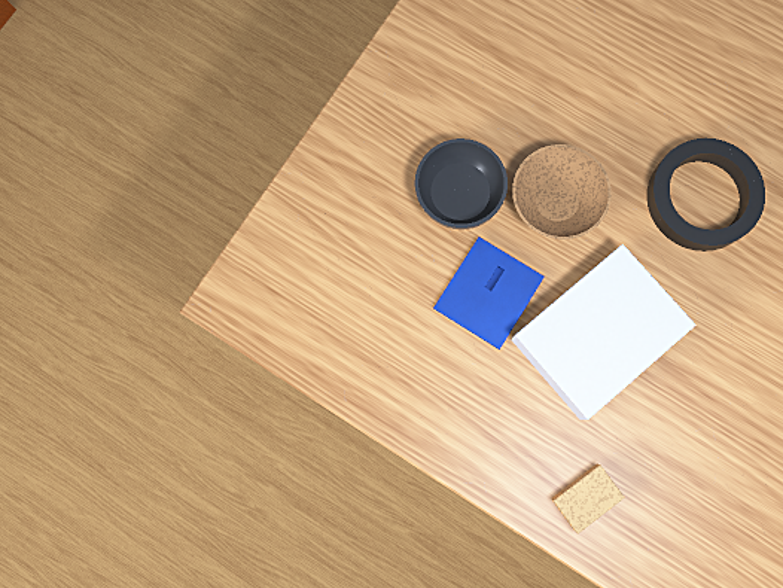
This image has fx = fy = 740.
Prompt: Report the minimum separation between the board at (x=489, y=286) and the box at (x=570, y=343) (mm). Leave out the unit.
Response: 4

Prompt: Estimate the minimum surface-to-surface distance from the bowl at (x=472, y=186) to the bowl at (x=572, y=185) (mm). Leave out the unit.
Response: 5

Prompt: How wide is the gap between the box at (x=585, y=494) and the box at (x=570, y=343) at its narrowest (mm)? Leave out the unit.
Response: 42

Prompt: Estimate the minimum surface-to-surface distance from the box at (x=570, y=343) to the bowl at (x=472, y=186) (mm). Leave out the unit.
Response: 97

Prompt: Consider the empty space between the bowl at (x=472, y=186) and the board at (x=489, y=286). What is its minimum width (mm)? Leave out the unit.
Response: 12

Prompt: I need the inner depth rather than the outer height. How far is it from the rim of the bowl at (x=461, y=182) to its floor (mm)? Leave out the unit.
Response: 27

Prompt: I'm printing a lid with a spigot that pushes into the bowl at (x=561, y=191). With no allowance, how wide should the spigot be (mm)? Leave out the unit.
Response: 88

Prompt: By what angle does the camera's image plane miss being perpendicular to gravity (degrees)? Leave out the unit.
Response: 10

